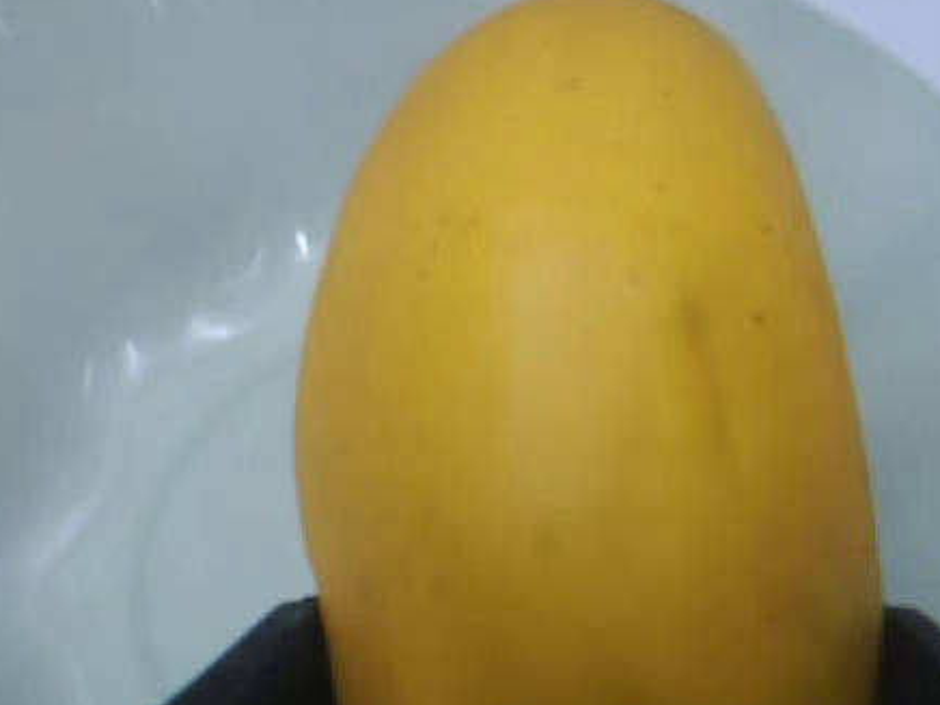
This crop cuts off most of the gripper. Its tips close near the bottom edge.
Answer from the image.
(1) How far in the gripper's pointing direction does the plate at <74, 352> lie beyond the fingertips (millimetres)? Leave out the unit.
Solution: 110
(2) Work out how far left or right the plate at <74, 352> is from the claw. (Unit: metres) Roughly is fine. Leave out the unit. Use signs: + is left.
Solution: 0.11
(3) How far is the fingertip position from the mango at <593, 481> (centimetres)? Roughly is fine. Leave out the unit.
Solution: 5
